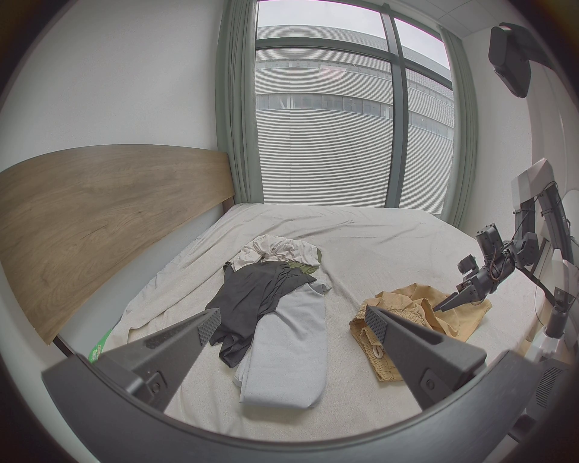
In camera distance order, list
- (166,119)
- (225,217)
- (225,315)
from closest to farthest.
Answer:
1. (225,315)
2. (166,119)
3. (225,217)

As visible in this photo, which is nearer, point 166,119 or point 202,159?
point 166,119

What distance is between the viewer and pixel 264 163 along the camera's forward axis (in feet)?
4.562

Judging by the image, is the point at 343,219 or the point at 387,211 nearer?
the point at 343,219

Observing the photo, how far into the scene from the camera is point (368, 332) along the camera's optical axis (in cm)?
28.1

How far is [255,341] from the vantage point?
0.276 metres

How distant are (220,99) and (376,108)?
57.34 inches

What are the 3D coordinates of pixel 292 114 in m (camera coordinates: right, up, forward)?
(0.029, 1.079, 1.227)

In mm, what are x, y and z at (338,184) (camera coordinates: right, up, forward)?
(479, 465, 1455)

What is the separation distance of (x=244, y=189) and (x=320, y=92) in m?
1.165

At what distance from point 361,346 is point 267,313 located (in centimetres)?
23.5

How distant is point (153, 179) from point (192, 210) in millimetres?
298

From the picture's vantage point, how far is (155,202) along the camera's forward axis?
509 mm

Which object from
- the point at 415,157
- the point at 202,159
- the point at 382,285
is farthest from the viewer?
the point at 415,157

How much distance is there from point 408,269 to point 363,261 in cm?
19.3

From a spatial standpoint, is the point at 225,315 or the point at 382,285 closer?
the point at 225,315

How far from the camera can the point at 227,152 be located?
1221 millimetres

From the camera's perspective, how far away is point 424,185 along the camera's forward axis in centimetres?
134.1

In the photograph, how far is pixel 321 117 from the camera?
48.49 inches

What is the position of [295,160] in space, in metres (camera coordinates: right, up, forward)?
(0.060, 0.665, 1.384)

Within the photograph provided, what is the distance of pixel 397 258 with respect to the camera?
590mm

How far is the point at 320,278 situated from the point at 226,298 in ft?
0.986

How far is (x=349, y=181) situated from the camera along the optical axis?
4.744 ft
